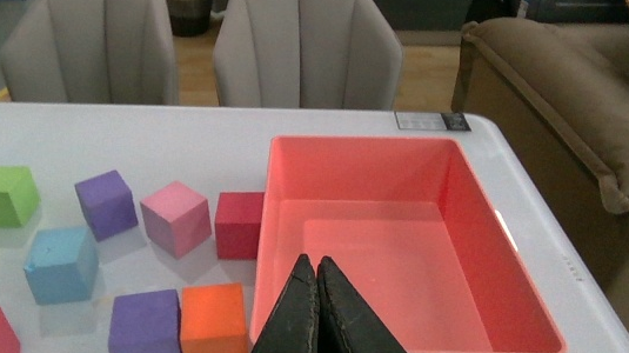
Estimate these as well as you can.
the blue block at (x=60, y=267) est. width = 8.0 centimetres
